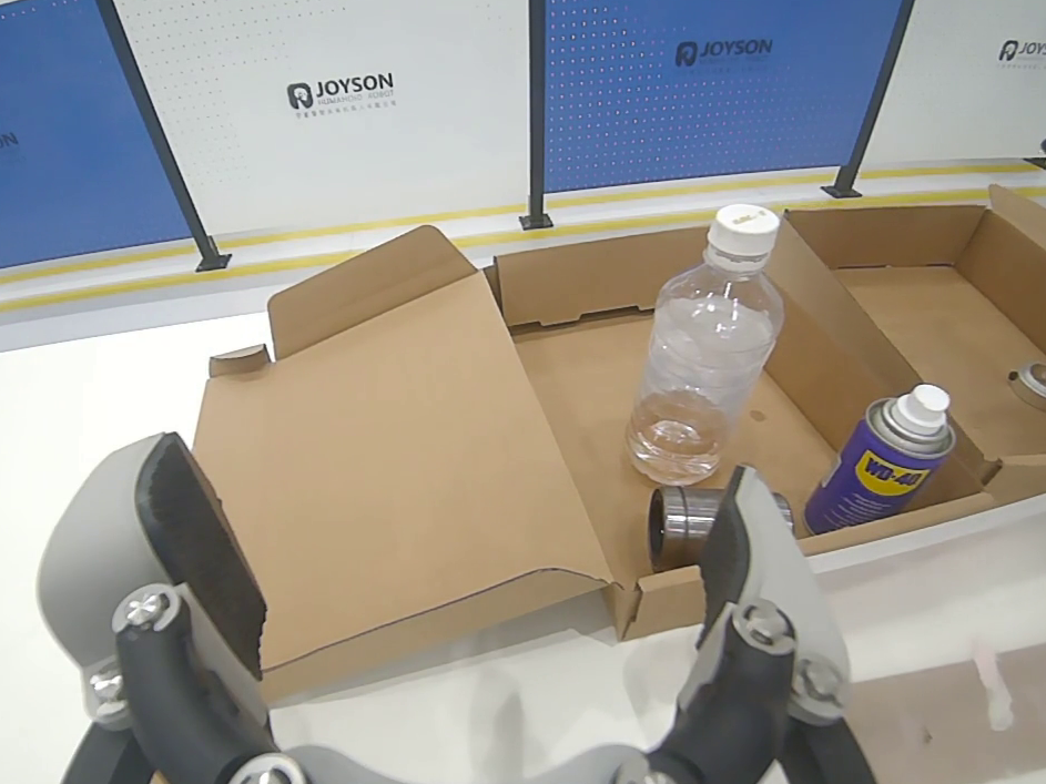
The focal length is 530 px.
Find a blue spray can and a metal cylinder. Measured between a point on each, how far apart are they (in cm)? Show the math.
Blue spray can: pixel (902, 436), depth: about 26.4 cm
Metal cylinder: pixel (680, 513), depth: about 29.8 cm
Offset in the image plane: about 11.2 cm
Depth offset = 29.8 - 26.4 = 3.4 cm
Straight-line distance = sqrt(offset in the image plane^2 + depth offset^2) = sqrt(11.2^2 + 3.4^2) = 11.7 cm
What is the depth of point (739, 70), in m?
1.964
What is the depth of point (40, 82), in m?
1.784
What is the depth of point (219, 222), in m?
2.237
